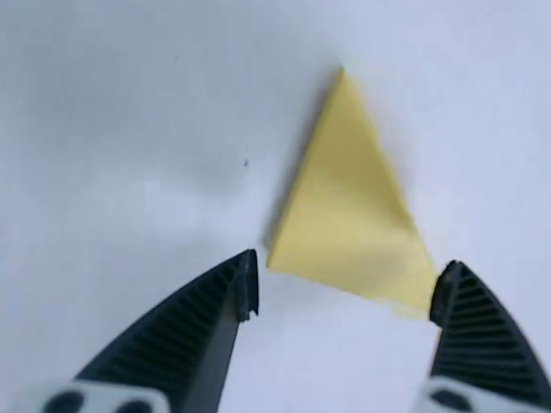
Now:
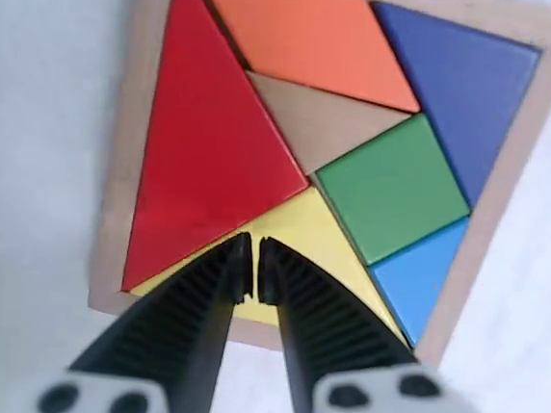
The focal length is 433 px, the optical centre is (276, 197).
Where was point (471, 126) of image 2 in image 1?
out of view
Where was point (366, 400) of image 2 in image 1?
on the gripper
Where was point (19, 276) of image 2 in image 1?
out of view
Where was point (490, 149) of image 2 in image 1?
out of view
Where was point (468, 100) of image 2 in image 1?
out of view
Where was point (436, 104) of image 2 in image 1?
out of view
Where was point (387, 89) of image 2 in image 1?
out of view
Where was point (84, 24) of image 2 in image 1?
out of view
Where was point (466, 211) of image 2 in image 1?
out of view
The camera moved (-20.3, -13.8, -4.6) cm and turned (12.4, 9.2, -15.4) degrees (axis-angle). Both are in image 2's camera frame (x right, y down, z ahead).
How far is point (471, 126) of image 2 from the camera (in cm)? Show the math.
Match in image 1: out of view, so can't triangulate
Depth ≈ 12.5 cm
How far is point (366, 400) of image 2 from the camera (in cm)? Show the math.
Match in image 1: it moves with the camera, so can't triangulate
Depth ≈ 7.3 cm
